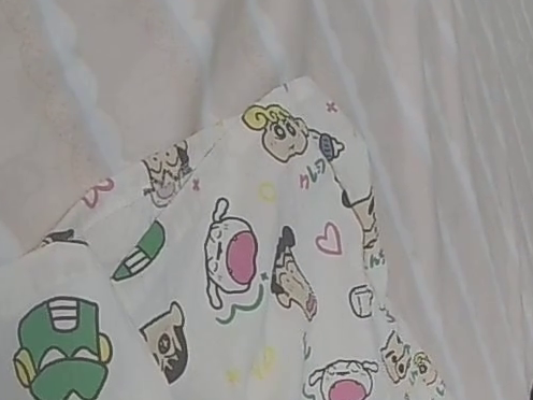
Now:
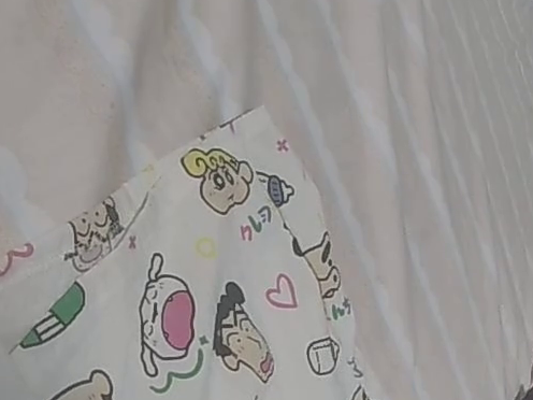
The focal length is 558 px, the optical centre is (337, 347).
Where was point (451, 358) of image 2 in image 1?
[477, 333]
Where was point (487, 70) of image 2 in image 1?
[511, 67]
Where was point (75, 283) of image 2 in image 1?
[156, 220]
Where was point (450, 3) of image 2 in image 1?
[478, 3]
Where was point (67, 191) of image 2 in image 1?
[156, 153]
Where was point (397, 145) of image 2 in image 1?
[430, 132]
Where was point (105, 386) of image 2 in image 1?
[178, 318]
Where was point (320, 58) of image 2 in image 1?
[365, 49]
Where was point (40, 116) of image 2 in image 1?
[134, 86]
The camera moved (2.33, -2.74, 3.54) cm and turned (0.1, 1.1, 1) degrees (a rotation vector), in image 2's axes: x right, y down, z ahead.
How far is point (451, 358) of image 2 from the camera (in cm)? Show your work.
Same point in image 1: (477, 333)
Lens distortion: small
Without the rotation = (477, 333) rotated by (-0.1, -1.1, -1) degrees = (465, 332)
Parallax in y = 332 − 358 = -26 px
Pixels from centre = 332 − 347 = -15 px
Depth = (focal length × move down − pixels from centre × move ahead) ÷ parallax = (558 × (-2.74) − (-15) × 3.54) ÷ (-26) = (-1528.92 − (-53.1)) ÷ (-26) = -1475.82 ÷ (-26) = 56.8 cm
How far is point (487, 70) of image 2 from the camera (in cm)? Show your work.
Same point in image 1: (511, 67)
Lens distortion: too large to triangulate
Estimated depth ≈ 70.6 cm
